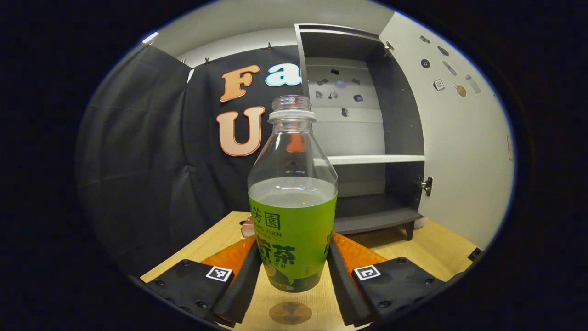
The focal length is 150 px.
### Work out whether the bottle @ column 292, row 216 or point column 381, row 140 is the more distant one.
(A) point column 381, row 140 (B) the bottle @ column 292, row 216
A

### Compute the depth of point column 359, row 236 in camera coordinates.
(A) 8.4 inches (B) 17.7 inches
B

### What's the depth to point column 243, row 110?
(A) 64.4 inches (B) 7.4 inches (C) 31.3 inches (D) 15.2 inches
C

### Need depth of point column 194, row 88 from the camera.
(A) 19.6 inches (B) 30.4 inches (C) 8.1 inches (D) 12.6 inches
B

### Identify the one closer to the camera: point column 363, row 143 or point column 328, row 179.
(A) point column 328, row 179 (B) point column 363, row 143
A

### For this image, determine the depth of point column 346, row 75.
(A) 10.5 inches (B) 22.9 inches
B

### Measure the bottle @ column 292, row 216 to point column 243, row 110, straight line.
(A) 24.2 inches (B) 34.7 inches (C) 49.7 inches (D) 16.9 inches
B

